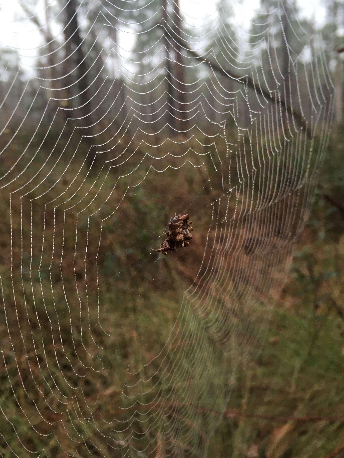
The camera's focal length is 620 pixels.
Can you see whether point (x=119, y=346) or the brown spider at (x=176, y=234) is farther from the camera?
point (x=119, y=346)
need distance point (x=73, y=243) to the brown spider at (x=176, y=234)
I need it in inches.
3.1 inches
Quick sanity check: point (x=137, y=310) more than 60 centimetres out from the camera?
no
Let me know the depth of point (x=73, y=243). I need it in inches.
12.8 inches
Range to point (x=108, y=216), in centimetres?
31.2 centimetres
